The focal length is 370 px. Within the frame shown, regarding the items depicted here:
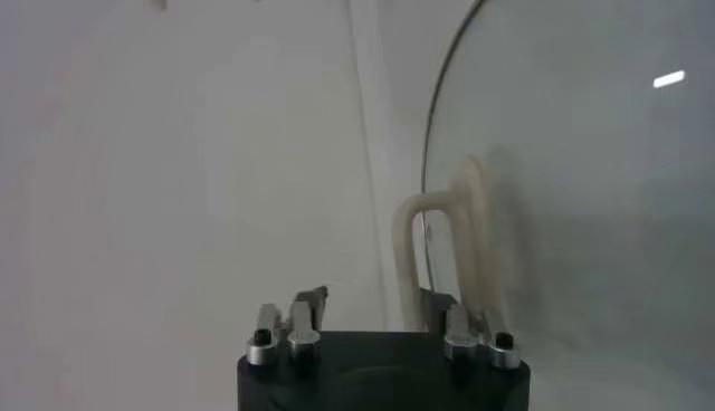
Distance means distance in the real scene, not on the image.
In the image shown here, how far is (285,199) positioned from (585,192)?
0.441 metres

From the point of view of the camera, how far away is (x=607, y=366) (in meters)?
0.159

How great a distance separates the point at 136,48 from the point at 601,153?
604 millimetres

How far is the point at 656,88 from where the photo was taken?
12.3 cm

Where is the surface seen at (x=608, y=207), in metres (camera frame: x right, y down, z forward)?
(0.101, 0.000, 0.148)

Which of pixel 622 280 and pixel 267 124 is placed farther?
pixel 267 124

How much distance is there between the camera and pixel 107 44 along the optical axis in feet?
1.709

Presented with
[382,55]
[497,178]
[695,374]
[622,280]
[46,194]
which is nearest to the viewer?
[695,374]

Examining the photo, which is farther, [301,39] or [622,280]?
[301,39]

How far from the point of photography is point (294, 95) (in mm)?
560

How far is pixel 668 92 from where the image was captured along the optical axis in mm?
120

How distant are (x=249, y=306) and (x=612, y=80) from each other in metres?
0.503

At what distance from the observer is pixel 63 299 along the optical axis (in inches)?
19.12

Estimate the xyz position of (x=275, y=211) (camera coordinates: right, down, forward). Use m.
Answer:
(-0.124, 0.007, 0.543)

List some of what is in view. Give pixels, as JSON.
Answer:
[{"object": "handle", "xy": [442, 206]}]

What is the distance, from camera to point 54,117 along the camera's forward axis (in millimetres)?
501

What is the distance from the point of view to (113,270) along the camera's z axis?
0.499 metres

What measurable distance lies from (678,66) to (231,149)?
1.685 ft
